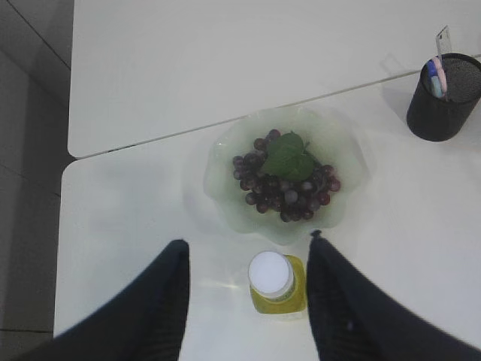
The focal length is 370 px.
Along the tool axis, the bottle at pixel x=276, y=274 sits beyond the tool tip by 176 mm.
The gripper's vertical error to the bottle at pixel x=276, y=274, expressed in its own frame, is 135 mm down.
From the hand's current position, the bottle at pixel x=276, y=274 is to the right.
